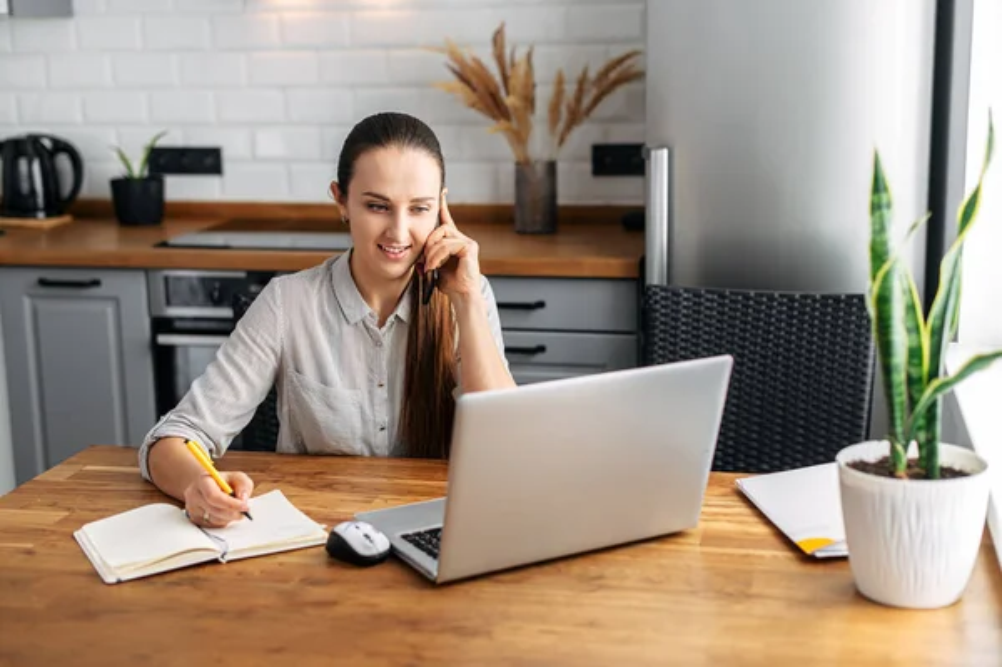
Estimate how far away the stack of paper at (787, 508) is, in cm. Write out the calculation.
Opposite edges: (736, 486), (839, 486)
True size ≈ 13.4 cm
Size in the image = 839 − 736 = 103 px
Focal length ≈ 1340 px
Depth = focal length × true size / size in the image = 1340 × 13.4 / 103 = 174.3 cm
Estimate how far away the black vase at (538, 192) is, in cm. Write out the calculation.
Opposite edges: (536, 160), (536, 233)
True size ≈ 19.4 cm
Size in the image = 233 − 160 = 73 px
Depth = focal length × true size / size in the image = 1340 × 19.4 / 73 = 356.1 cm
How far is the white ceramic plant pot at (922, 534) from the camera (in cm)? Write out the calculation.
Opposite edges: (887, 441), (887, 605)
True size ≈ 17.7 cm
Size in the image = 605 − 441 = 164 px
Depth = focal length × true size / size in the image = 1340 × 17.7 / 164 = 144.6 cm
